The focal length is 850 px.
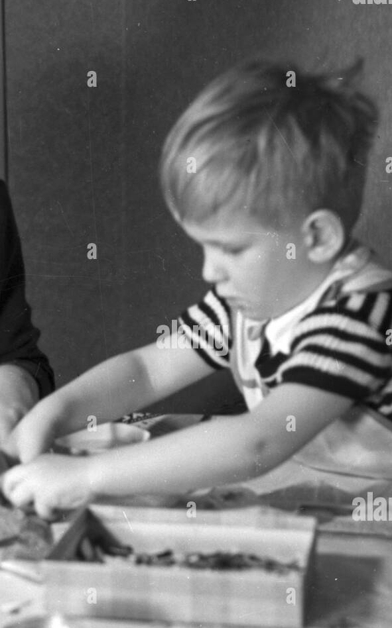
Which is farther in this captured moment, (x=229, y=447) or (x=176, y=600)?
(x=229, y=447)

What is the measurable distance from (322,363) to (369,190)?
0.47ft

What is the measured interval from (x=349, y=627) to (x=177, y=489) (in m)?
0.20

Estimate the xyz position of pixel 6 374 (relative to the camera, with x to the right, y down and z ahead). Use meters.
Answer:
(-0.18, 0.06, 0.80)

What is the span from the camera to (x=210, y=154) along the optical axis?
2.27ft

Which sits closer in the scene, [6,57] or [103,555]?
[103,555]

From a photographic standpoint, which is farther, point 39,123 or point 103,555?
point 39,123

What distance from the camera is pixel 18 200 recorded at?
30.4 inches

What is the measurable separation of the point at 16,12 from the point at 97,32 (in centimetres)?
8

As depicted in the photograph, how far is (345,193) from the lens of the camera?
68 centimetres

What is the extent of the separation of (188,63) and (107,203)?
0.13 m

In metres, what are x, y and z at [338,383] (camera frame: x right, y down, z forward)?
(0.12, 0.06, 0.70)

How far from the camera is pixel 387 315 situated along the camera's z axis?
27.9 inches

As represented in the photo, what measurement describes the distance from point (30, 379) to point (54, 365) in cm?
4

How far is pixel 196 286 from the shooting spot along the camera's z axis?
714 millimetres

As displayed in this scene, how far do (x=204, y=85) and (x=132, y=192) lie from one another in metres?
0.11

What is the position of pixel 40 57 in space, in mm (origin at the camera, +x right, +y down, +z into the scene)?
(-133, -218, 740)

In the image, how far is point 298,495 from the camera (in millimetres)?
749

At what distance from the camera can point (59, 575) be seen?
57 centimetres

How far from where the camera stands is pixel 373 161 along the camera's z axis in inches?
26.8

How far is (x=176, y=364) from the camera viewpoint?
2.47 feet
